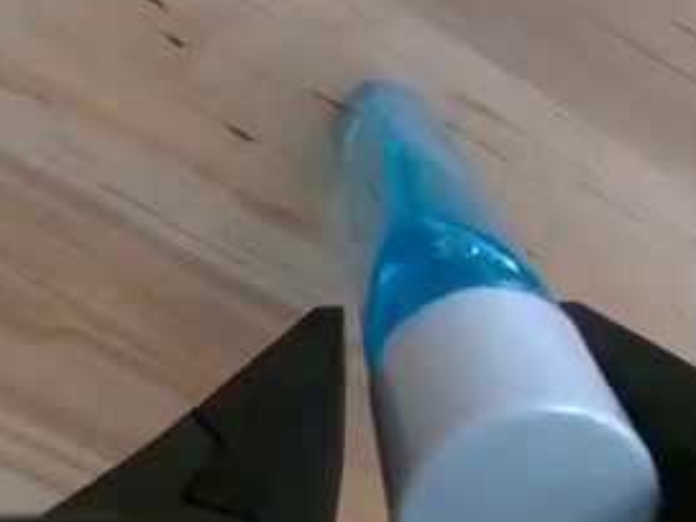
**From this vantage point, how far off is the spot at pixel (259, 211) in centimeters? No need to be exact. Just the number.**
15

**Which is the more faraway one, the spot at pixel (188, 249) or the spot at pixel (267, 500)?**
spot at pixel (188, 249)

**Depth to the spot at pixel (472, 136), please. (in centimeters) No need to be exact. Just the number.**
15

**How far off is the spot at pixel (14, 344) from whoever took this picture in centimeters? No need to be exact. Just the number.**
16

